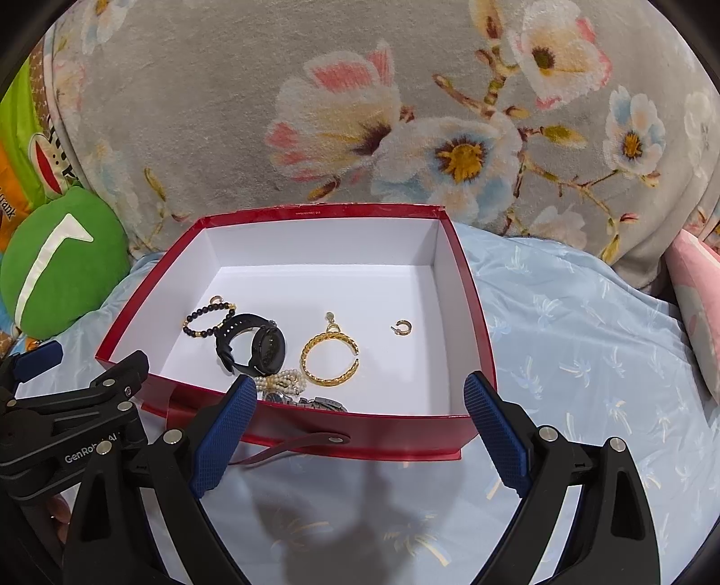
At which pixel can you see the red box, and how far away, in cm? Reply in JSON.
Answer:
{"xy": [360, 425], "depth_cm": 15.1}

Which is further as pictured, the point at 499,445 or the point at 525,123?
the point at 525,123

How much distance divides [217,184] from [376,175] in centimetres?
24.1

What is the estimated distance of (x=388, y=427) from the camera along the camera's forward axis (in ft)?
0.49

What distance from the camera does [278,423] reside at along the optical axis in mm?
165

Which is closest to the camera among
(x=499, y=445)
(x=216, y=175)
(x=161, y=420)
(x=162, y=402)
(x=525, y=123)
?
(x=499, y=445)

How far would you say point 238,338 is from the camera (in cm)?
29.1

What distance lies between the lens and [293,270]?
0.37 m

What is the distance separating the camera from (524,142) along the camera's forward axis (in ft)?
0.94

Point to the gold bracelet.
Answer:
(330, 359)

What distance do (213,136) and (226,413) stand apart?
379mm

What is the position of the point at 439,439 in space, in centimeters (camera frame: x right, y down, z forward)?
(5.2, 9.2, 16.5)

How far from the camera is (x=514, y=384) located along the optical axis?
250mm

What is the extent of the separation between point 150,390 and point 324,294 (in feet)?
0.73

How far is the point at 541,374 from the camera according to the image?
0.837ft

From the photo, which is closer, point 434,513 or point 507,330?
point 434,513

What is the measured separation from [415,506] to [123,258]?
25.27 inches

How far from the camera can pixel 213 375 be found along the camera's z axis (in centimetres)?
25.7

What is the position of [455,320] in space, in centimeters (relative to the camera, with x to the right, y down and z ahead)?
(8.7, 1.7, 24.9)
